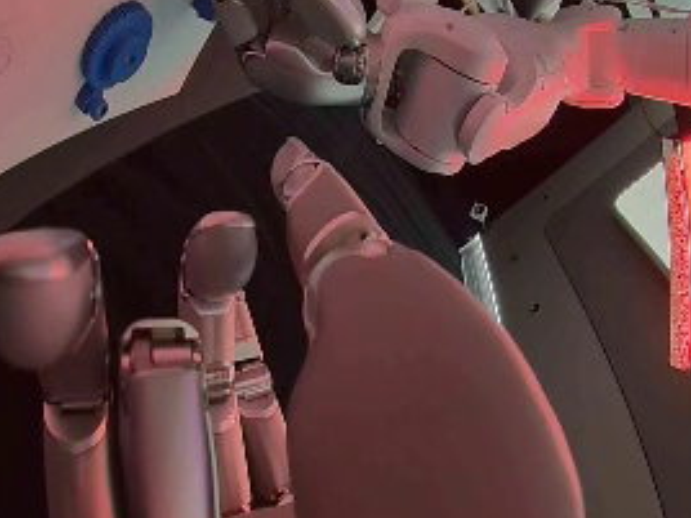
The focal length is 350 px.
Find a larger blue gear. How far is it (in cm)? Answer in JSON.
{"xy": [122, 37], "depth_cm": 19.7}
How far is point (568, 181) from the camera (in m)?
2.10
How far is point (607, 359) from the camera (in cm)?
127.1
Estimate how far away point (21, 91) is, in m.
0.16
